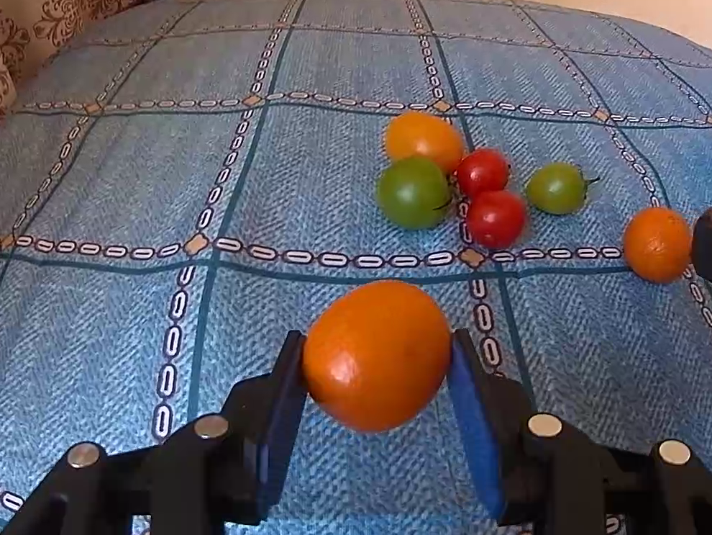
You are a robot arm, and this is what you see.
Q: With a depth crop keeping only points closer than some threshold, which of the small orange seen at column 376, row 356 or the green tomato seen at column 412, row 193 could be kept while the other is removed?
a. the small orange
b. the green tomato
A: a
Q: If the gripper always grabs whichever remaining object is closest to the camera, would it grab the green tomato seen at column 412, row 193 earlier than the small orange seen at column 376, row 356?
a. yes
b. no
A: b
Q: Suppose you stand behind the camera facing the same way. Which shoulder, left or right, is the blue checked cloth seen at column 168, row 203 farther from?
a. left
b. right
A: b
